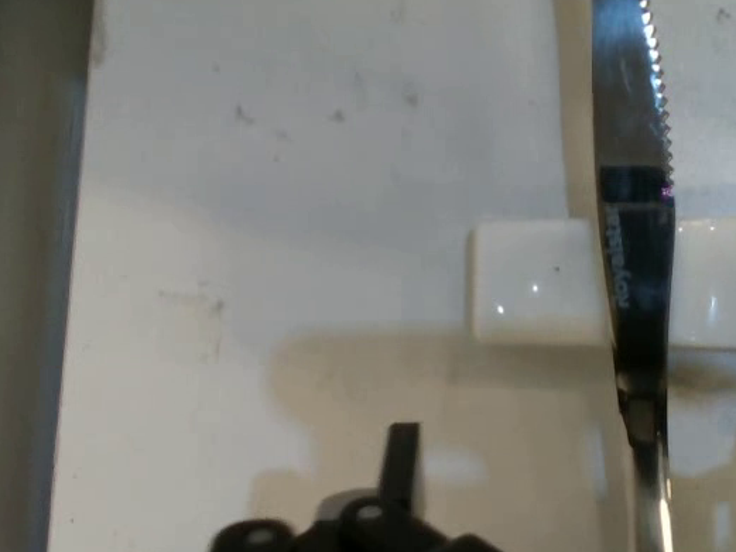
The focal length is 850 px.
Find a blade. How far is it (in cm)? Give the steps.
Pixel: (626, 75)
Opposite edges: (593, 70), (659, 67)
Size in the image = sqrt((659 - 593)**2 + (70 - 67)**2) = 66 px
Actual size ~ 1.5 cm
Distance = focal length * actual size / size in the image = 850 * 1.5 / 66 = 19.3 cm
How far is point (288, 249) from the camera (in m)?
0.234
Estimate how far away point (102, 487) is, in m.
0.243
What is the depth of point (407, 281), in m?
0.228
